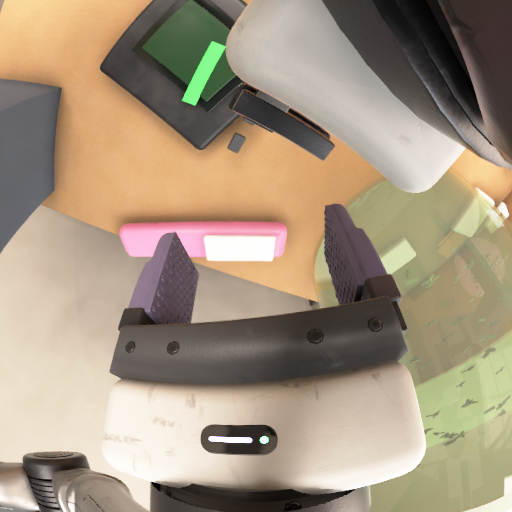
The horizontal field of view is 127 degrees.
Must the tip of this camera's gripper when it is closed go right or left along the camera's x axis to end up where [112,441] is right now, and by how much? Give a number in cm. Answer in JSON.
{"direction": "left", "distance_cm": 4.1}

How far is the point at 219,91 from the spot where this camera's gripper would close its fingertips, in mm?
237

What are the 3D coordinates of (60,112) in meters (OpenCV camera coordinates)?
(-0.339, -0.249, 0.241)

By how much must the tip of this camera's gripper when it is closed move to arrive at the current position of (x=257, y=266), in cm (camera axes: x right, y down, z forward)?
(0.5, 3.1, 40.0)

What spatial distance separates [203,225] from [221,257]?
0.232 ft

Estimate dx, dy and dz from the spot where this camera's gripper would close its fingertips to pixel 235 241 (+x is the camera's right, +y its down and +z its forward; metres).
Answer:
(-0.036, -0.019, 0.280)

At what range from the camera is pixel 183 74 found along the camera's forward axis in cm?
21.7

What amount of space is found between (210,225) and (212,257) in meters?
0.063

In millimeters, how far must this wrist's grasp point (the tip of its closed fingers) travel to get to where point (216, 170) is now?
274

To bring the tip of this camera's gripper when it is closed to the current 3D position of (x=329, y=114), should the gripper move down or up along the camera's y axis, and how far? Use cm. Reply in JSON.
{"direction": "up", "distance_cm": 1.6}

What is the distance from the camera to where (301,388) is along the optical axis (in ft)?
0.165

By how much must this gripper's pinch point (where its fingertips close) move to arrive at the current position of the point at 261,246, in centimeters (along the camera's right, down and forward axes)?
(1.1, -1.0, 29.0)

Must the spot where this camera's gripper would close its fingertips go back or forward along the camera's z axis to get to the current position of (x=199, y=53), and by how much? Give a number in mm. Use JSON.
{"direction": "forward", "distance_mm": 68}

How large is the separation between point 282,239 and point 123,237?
31.3 cm

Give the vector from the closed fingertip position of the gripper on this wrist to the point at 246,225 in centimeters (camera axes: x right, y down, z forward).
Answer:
(-1.6, -4.8, 28.6)

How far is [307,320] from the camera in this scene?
0.209 feet

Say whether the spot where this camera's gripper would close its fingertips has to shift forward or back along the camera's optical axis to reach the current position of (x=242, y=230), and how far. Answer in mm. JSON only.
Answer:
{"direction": "forward", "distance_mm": 282}

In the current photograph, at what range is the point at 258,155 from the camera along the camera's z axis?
1.130 ft

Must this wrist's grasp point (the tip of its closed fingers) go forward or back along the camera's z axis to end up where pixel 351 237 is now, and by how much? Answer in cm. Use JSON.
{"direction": "back", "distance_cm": 3.9}

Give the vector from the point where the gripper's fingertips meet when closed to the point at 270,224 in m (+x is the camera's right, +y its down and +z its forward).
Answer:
(0.028, -0.051, 0.289)
